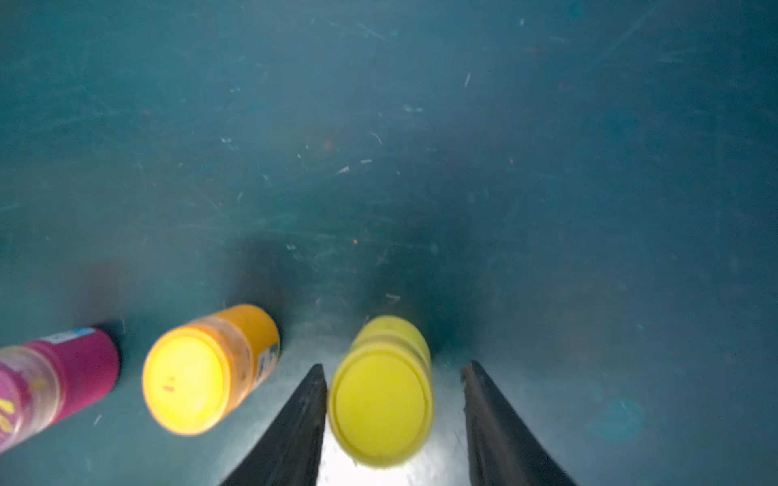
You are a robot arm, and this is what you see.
the round yellow lid at pixel (187, 367) depth value - 9.1 cm.
gripper opening for the round yellow lid at pixel (187, 367) - 3.0 cm.
